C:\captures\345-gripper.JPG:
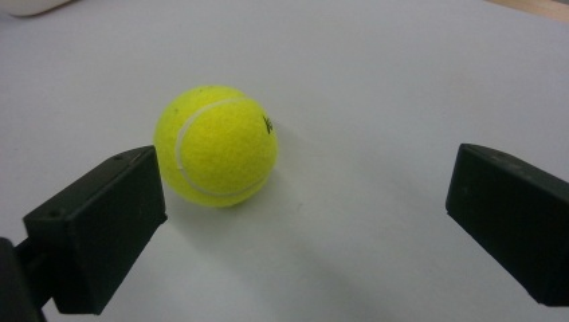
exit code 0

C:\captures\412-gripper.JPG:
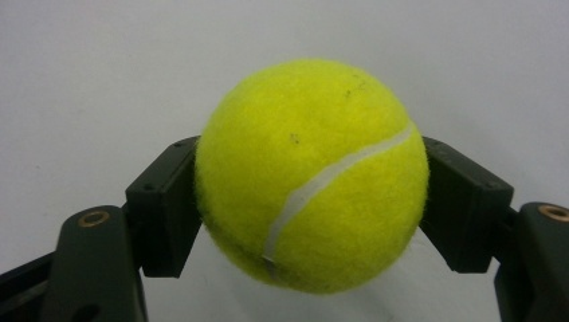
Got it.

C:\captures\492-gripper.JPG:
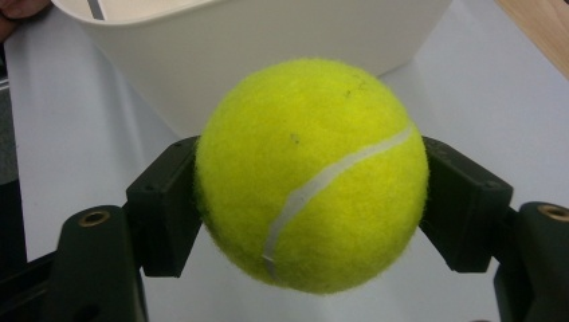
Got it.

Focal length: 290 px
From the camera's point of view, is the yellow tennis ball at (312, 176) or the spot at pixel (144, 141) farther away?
The spot at pixel (144, 141).
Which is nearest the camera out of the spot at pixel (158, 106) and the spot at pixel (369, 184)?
The spot at pixel (369, 184).
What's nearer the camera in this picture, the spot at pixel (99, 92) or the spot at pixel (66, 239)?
The spot at pixel (66, 239).
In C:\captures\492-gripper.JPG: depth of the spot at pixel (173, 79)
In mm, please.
Approx. 154 mm.
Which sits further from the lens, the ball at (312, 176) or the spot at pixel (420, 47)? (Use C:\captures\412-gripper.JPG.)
The spot at pixel (420, 47).
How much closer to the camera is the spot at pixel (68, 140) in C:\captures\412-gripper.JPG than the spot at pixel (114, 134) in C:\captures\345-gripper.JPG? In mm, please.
45 mm.
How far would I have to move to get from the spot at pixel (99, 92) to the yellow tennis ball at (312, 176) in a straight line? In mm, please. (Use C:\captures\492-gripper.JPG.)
Approx. 291 mm.
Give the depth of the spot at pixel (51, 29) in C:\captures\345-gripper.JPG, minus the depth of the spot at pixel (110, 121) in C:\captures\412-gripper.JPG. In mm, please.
129 mm.
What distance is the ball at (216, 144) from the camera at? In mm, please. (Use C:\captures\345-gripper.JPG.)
Approx. 135 mm.
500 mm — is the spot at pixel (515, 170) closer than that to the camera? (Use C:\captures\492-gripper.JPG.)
Yep.
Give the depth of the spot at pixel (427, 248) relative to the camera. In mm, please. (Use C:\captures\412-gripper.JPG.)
Approx. 150 mm.
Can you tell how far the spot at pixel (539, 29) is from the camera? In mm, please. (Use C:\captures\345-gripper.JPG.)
Approx. 291 mm.
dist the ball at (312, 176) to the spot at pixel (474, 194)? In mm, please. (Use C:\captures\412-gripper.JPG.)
Approx. 41 mm.
